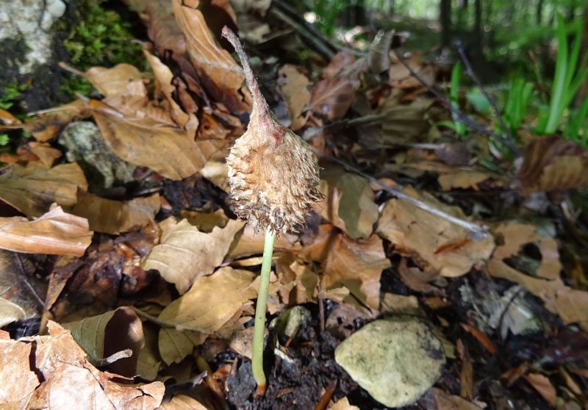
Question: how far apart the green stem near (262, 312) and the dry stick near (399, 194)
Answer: 6.4 centimeters.

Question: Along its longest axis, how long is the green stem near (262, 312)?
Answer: 3.4 centimeters.

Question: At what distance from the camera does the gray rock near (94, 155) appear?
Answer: 12.1 centimeters.

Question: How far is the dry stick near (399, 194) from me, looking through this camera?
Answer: 12.9 centimeters.

